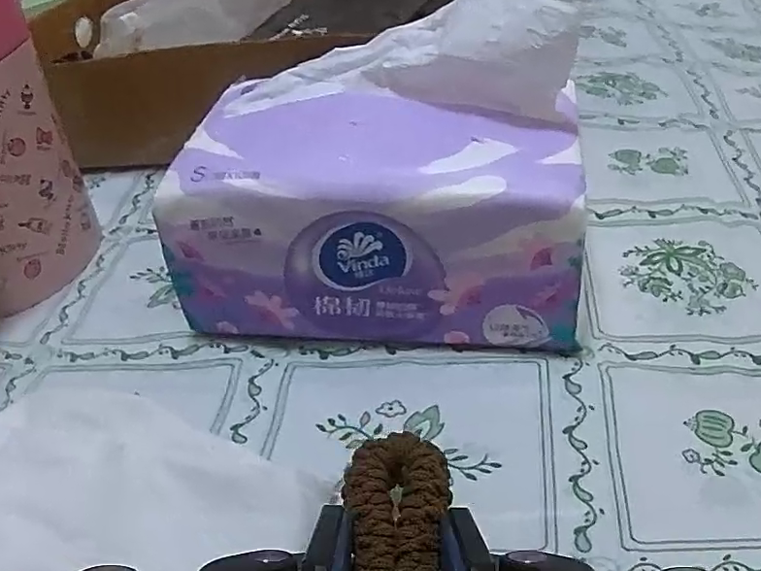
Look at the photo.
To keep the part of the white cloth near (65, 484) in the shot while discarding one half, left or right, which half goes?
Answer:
right
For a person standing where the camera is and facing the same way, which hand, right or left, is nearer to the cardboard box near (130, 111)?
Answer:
left
